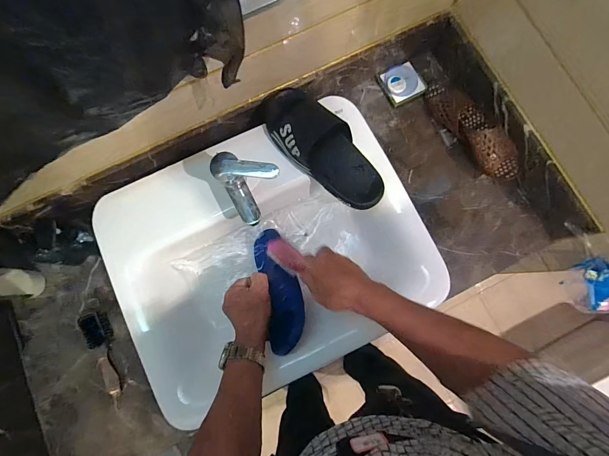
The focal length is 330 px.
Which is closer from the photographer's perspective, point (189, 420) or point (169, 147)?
point (189, 420)

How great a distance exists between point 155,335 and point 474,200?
0.695m

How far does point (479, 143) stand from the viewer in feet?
2.174

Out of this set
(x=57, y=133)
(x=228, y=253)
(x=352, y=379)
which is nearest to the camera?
(x=57, y=133)

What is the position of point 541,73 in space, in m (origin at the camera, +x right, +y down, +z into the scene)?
(0.442, -0.289, 0.620)

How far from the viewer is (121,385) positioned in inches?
25.43

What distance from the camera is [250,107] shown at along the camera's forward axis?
2.132 feet

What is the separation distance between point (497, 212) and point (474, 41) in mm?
357

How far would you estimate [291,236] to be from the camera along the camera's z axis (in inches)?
28.01

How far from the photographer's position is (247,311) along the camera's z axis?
0.522m

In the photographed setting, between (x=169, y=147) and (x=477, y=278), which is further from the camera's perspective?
(x=477, y=278)

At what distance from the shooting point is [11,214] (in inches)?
23.60

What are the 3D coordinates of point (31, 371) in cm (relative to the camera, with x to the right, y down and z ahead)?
(-52.5, 27.7, 64.1)

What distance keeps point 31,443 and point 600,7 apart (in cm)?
113.0

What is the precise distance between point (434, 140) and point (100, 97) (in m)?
0.645

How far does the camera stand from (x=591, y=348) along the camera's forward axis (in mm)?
1282

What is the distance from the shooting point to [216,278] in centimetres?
67.1

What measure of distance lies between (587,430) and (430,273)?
36.0 cm

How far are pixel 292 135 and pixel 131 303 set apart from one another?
412 mm

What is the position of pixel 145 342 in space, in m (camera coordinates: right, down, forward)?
(-0.271, 0.195, 0.567)

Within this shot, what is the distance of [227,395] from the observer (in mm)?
418

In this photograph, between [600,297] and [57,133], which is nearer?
[57,133]

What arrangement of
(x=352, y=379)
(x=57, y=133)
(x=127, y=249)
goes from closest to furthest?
1. (x=57, y=133)
2. (x=127, y=249)
3. (x=352, y=379)
